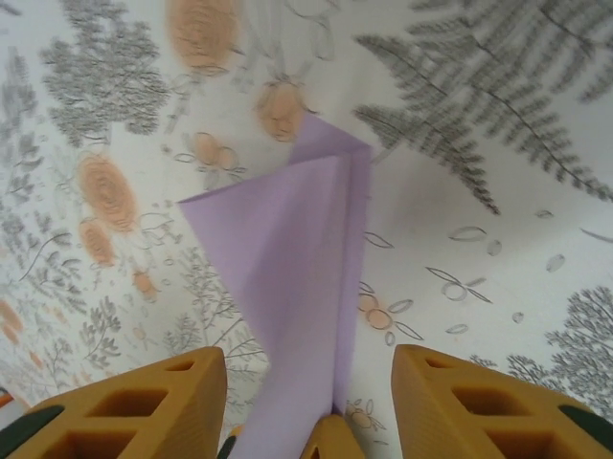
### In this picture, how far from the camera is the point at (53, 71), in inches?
6.6 inches

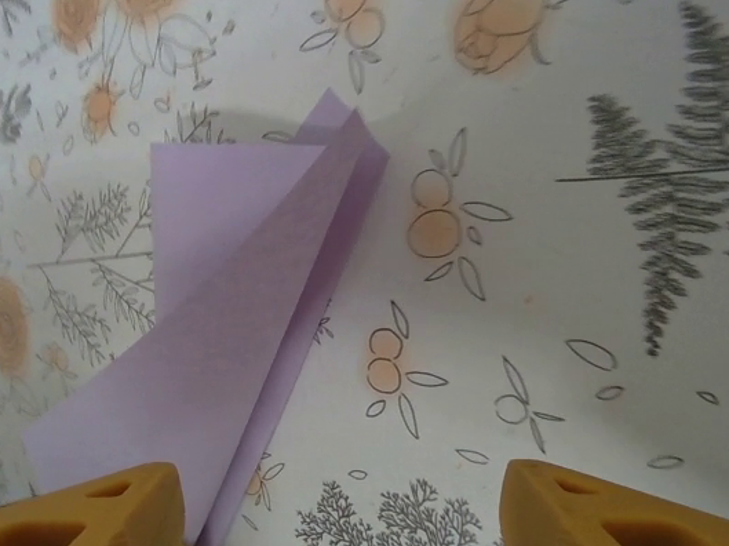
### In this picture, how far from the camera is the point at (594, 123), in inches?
4.1 inches

